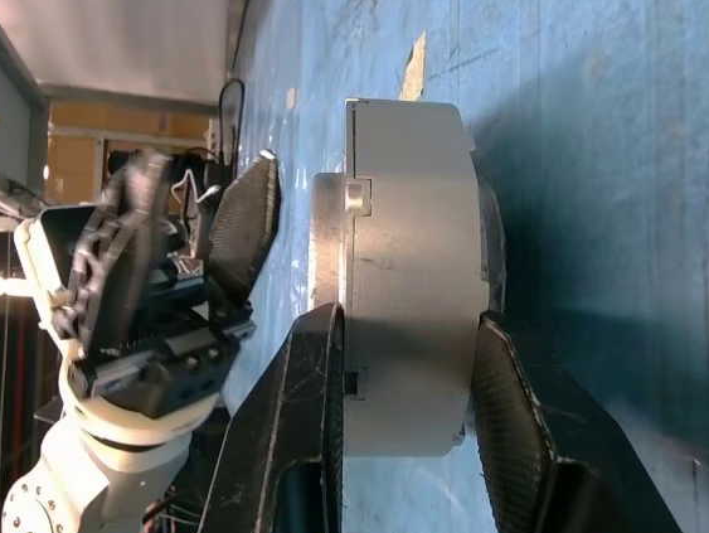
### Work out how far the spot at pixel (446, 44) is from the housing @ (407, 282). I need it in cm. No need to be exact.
About 12 cm

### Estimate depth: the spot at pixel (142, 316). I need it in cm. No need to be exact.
About 18 cm

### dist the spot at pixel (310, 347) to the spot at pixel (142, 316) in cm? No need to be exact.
About 13 cm

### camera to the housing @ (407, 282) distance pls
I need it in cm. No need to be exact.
About 9 cm

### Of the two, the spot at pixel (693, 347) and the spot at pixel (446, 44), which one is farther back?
The spot at pixel (446, 44)

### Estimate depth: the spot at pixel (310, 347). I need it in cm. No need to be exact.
About 8 cm

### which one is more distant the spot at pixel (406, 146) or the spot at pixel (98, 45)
The spot at pixel (98, 45)

